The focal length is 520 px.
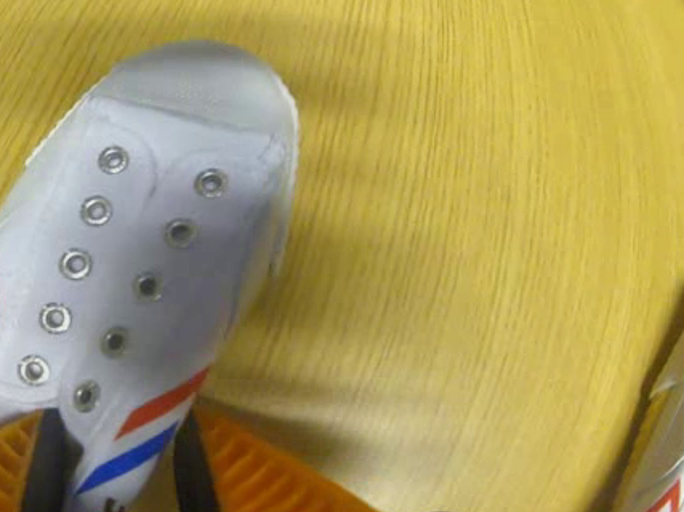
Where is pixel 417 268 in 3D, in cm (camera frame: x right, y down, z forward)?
(2.8, 0.5, 19.4)

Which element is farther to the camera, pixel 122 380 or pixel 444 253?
pixel 444 253

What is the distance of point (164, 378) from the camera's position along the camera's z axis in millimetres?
122

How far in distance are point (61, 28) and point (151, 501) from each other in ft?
0.810

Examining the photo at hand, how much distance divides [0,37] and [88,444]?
23.2cm

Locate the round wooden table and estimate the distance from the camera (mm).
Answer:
[465,92], 222 mm

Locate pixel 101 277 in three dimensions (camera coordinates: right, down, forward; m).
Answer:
(-0.060, 0.007, 0.123)

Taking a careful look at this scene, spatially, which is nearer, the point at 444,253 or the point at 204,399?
the point at 204,399

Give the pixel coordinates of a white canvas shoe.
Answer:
(128,220)

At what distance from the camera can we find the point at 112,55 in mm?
206

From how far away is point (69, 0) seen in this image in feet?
0.704

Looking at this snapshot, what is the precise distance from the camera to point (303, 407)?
0.174m

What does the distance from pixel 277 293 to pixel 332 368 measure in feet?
0.118

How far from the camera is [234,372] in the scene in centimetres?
17.4

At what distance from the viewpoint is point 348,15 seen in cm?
22.9

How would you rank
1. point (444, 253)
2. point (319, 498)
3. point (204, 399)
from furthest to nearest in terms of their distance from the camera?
point (444, 253) > point (204, 399) > point (319, 498)

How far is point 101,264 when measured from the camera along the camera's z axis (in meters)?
0.123

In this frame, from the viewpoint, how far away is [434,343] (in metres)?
0.187

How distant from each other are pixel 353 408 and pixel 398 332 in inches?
1.32
